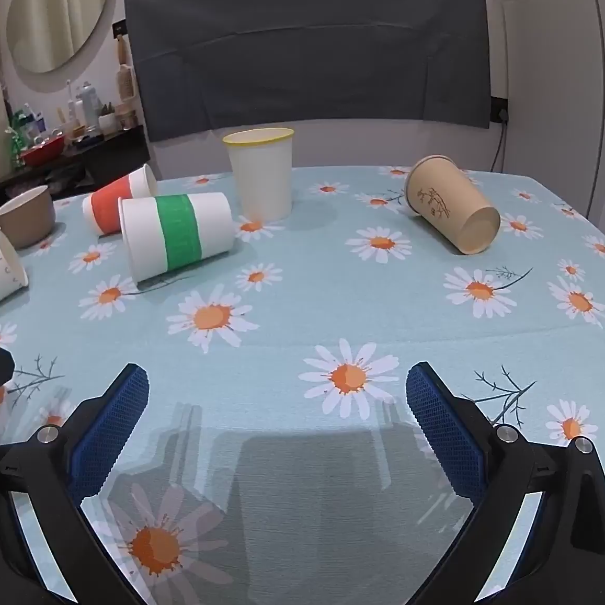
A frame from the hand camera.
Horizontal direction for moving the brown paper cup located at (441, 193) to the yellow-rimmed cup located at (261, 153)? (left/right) left
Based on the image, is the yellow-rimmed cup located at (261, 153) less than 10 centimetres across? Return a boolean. True
